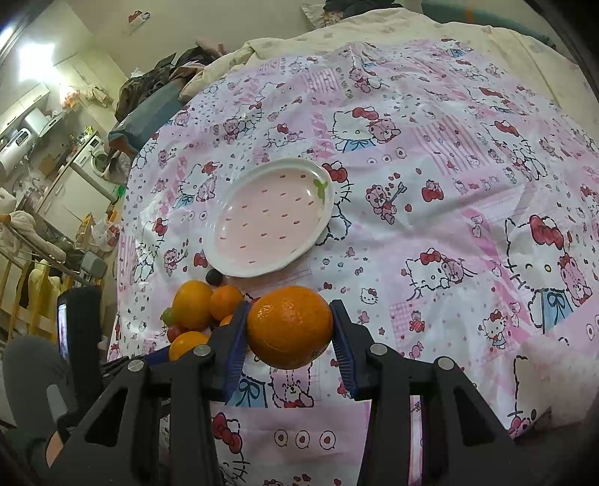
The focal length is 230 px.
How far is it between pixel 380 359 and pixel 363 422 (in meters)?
0.124

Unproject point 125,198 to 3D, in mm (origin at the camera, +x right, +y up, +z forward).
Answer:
(-412, 126, 462)

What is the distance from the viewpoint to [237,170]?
397mm

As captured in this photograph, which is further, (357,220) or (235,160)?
(235,160)

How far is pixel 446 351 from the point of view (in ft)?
0.493

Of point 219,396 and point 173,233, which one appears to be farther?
point 173,233

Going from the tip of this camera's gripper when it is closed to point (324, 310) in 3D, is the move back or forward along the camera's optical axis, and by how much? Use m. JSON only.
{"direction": "back", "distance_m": 0.025}

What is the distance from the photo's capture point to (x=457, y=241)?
200 millimetres

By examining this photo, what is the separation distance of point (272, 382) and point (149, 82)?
1.104 m

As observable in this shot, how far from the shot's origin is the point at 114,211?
1.935 metres

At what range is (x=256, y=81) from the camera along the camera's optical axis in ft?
1.828

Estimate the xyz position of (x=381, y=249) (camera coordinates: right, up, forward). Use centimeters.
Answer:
(10.0, -0.1, 23.9)

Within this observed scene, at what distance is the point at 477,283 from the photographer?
6.55 inches

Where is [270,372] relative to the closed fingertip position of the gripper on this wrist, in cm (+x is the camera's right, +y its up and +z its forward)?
(-2.1, -8.6, 7.5)

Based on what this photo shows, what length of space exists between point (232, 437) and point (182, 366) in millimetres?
184

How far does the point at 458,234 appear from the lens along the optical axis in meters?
0.202

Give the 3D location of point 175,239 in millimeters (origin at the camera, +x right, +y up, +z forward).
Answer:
(-199, 17, 366)

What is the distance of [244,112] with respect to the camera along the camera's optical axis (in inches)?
19.01

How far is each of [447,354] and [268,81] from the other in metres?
0.749

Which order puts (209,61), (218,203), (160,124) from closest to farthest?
(218,203) → (160,124) → (209,61)

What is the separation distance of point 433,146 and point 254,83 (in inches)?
21.93

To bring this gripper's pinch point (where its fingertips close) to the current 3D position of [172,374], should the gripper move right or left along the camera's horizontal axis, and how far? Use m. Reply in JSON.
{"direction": "left", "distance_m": 0.044}

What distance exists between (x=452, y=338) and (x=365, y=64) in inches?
24.44

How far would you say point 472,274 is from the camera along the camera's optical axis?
0.174 m

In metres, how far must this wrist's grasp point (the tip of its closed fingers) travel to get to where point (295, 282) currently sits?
0.124

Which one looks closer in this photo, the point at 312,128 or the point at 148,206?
the point at 312,128

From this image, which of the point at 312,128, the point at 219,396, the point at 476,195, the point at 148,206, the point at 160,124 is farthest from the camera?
the point at 160,124
